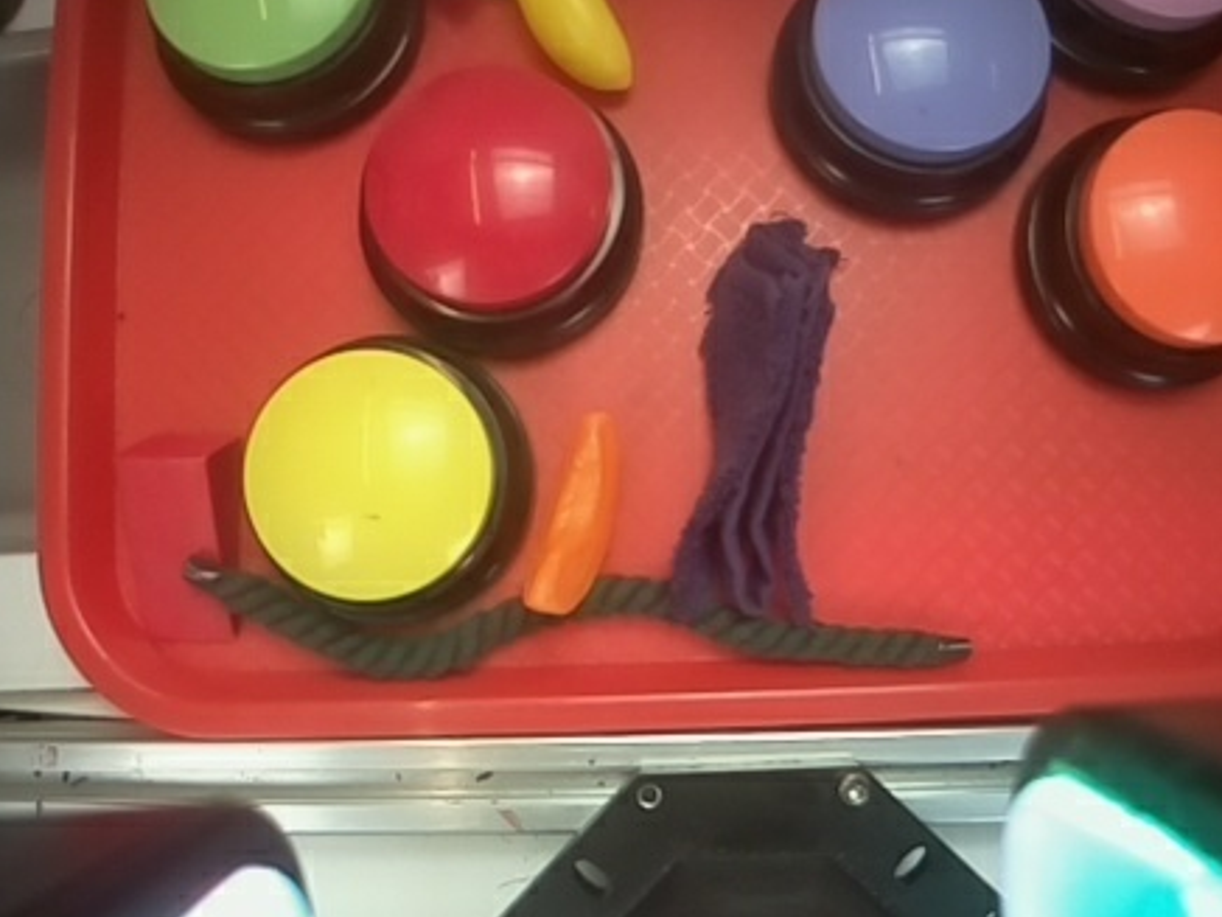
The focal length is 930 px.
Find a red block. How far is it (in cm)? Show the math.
Pixel: (180, 503)
Opposite edges: (179, 436), (179, 640)
Size in the image = 640 − 436 = 204 px
Actual size ≈ 6.4 cm
Distance from the camera = focal length × actual size / size in the image = 930 × 6.4 / 204 = 29.2 cm
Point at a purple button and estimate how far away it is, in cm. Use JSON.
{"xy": [920, 43], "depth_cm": 26.1}
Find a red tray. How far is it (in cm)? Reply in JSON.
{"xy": [1055, 486], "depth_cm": 28.7}
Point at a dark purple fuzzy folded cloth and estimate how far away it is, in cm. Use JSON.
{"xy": [758, 427], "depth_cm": 24.0}
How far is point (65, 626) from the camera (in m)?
0.275
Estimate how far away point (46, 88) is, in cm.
30.1
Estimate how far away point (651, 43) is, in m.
0.290
